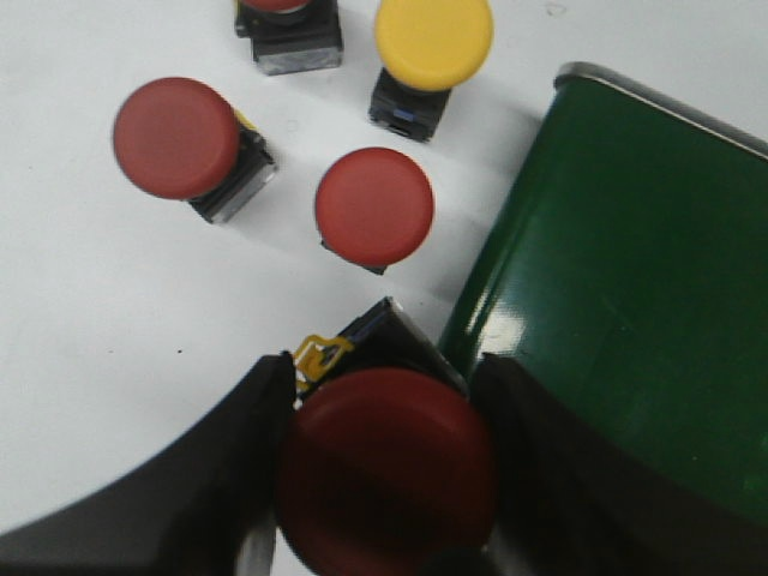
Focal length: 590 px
Question: If I want to set a napkin beside the yellow button at [433, 42] on the side away from the red button at [174, 137], which side of the yellow button at [433, 42] is that in the image, left or right?
Answer: Right

Question: If the image were mirrored left-to-right, which side would the yellow button at [433, 42] be on relative to the red button at [174, 137], right or left?
Answer: Left

